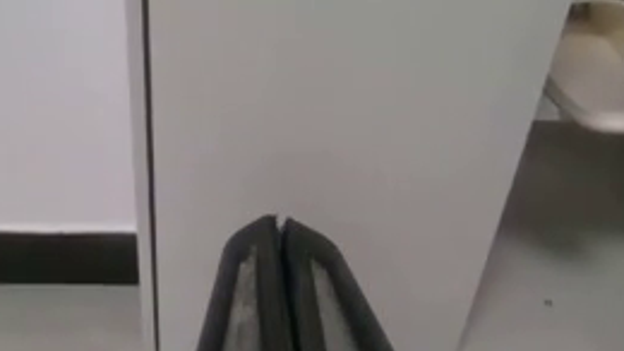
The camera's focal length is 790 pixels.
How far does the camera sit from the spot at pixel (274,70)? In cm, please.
The depth of the spot at pixel (274,70) is 51.9cm.
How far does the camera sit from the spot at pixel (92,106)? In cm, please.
The depth of the spot at pixel (92,106) is 82.4cm.
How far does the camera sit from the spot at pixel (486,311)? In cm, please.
The depth of the spot at pixel (486,311) is 77.6cm.
